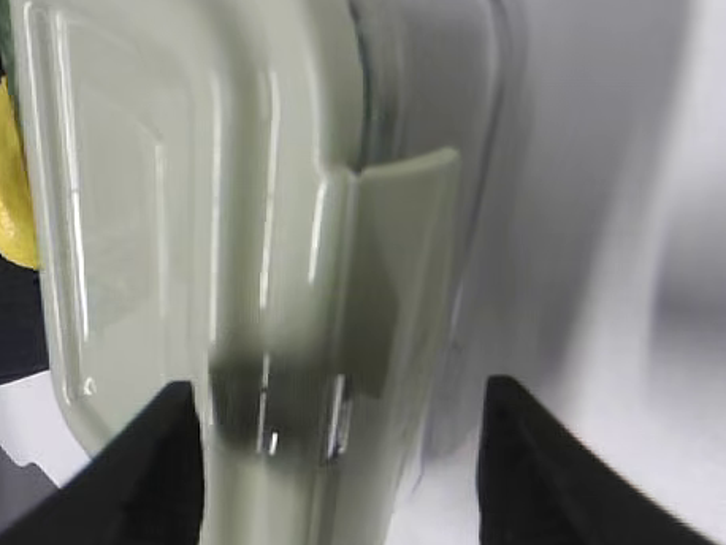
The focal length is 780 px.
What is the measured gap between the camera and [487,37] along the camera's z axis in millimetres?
136

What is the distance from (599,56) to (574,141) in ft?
0.05

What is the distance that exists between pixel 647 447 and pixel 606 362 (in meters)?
0.02

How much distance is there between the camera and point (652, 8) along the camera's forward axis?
0.12 metres

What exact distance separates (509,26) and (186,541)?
97mm

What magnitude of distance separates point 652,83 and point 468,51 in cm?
3.3

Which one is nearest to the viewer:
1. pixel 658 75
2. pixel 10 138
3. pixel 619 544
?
pixel 619 544

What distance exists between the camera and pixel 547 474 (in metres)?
0.09

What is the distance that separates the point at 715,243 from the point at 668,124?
0.062ft

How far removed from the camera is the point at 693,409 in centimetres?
12.8

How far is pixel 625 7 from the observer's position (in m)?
0.12

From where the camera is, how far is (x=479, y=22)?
0.443 feet

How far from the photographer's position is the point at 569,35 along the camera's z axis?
0.12 metres

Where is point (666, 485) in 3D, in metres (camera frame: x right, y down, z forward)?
(0.052, 0.037, 0.136)

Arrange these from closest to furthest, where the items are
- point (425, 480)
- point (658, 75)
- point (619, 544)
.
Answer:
1. point (619, 544)
2. point (658, 75)
3. point (425, 480)

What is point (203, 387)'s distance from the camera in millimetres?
123

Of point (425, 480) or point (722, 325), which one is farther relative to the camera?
point (425, 480)

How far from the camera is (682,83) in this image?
114 mm

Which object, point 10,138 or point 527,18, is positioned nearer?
point 527,18

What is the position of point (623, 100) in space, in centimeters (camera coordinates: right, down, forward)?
(4.0, -2.7, 12.2)

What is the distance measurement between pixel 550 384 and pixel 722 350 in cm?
3.5

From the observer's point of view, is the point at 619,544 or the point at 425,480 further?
the point at 425,480

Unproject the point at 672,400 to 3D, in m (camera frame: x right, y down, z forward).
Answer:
(0.051, 0.021, 0.130)
